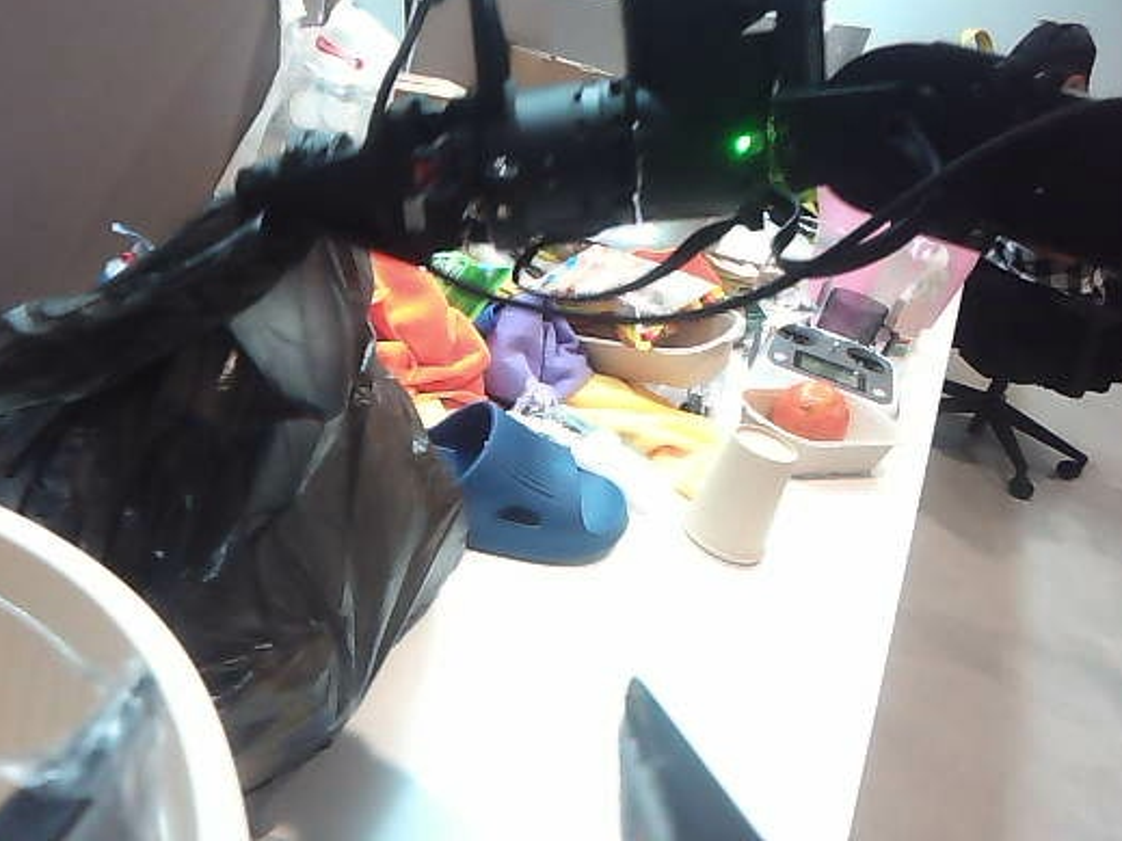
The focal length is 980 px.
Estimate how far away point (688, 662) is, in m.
0.688
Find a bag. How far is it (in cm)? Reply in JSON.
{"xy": [204, 452], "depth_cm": 42.2}
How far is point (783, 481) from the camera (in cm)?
80.1
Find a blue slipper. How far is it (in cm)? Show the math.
Position in the image: (528, 496)
Edges: (481, 553), (553, 440)
Size in pixels = √((553 - 481)² + (553 - 440)²) = 134 px
Real size ≈ 10.6 cm
Distance from the camera = focal length · real size / size in pixels = 980 · 10.6 / 134 = 77.5 cm
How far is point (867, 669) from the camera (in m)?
0.738
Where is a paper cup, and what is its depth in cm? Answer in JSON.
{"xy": [738, 496], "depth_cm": 80.5}
